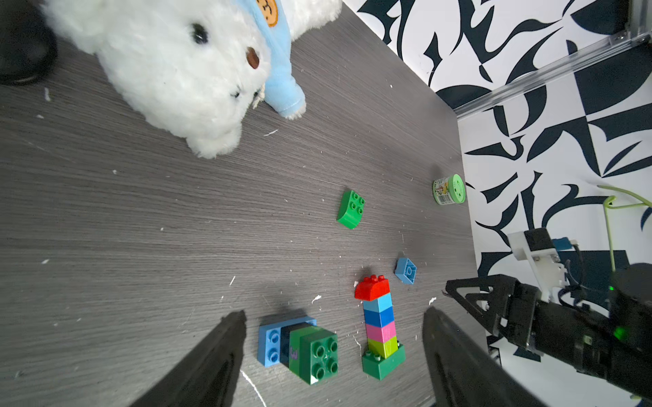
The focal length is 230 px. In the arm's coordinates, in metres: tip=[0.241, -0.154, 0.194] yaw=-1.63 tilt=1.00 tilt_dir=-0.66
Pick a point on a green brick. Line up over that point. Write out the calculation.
Green brick: at (351, 207)
Spot straight below the gripper: (212, 294)
Error right in the picture ~ 0.175 m
Error up in the picture ~ 0.108 m
Picture right, in the arm's axes = (cos(yaw), sin(yaw)) = (cos(-1.63), sin(-1.63)) = (-0.059, -0.998)
Picture up, in the arm's axes = (-sin(yaw), cos(yaw)) = (0.998, -0.059)
Move = error right * picture right + error up * picture up = 0.175 * (-0.059, -0.998) + 0.108 * (0.998, -0.059) = (0.097, -0.181) m
Target = tip + move = (0.241, -0.154) + (0.097, -0.181) = (0.338, -0.335) m
Distance to move = sqrt(0.097**2 + (-0.181)**2) = 0.205 m
Already lined up (within 0.02 m)? 0.205 >= 0.02, so no
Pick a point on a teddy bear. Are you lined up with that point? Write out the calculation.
Teddy bear: at (193, 58)
Spot straight below the gripper: (212, 294)
Error right in the picture ~ -0.059 m
Error up in the picture ~ 0.157 m
Picture right, in the arm's axes = (cos(yaw), sin(yaw)) = (cos(-1.63), sin(-1.63)) = (-0.059, -0.998)
Picture up, in the arm's axes = (-sin(yaw), cos(yaw)) = (0.998, -0.059)
Move = error right * picture right + error up * picture up = -0.059 * (-0.059, -0.998) + 0.157 * (0.998, -0.059) = (0.160, 0.050) m
Target = tip + move = (0.241, -0.154) + (0.160, 0.050) = (0.401, -0.104) m
Distance to move = sqrt(0.160**2 + 0.050**2) = 0.168 m
Lined up (within 0.02 m)? 0.168 >= 0.02, so no
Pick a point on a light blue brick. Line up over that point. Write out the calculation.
Light blue brick: at (406, 269)
Spot straight below the gripper: (212, 294)
Error right in the picture ~ 0.311 m
Error up in the picture ~ 0.023 m
Picture right, in the arm's axes = (cos(yaw), sin(yaw)) = (cos(-1.63), sin(-1.63)) = (-0.059, -0.998)
Picture up, in the arm's axes = (-sin(yaw), cos(yaw)) = (0.998, -0.059)
Move = error right * picture right + error up * picture up = 0.311 * (-0.059, -0.998) + 0.023 * (0.998, -0.059) = (0.005, -0.312) m
Target = tip + move = (0.241, -0.154) + (0.005, -0.312) = (0.246, -0.466) m
Distance to move = sqrt(0.005**2 + (-0.312)**2) = 0.312 m
Already lined up (within 0.02 m)? 0.312 >= 0.02, so no
